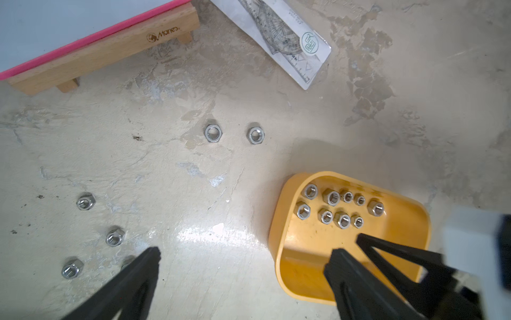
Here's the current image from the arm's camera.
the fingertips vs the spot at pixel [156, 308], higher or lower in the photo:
higher
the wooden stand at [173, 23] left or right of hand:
left
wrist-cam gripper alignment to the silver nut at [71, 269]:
left: 22.5 cm, down: 13.7 cm
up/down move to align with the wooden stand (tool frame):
up: 11.9 cm
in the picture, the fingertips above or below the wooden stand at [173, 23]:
below
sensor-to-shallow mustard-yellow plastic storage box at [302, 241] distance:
29.9 cm
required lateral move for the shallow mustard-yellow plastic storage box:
right
